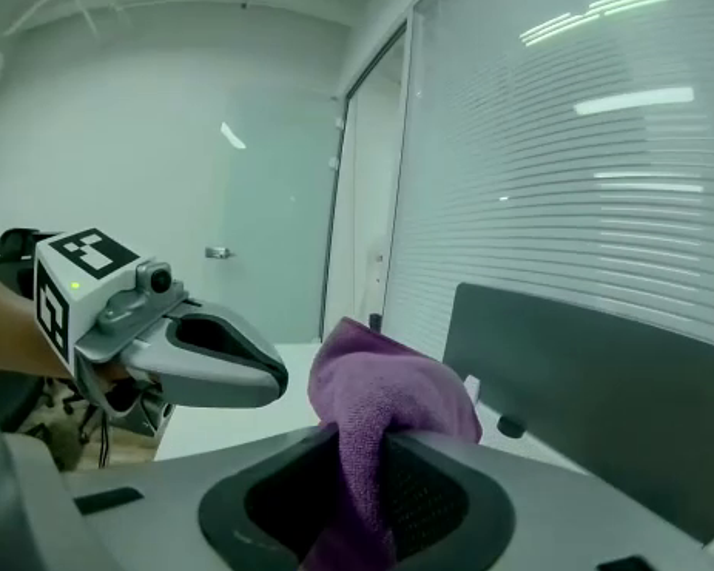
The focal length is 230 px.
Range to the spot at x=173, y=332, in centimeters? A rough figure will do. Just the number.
13
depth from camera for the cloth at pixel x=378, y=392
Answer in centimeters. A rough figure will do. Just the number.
10
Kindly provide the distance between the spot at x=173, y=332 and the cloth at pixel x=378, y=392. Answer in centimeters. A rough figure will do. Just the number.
14
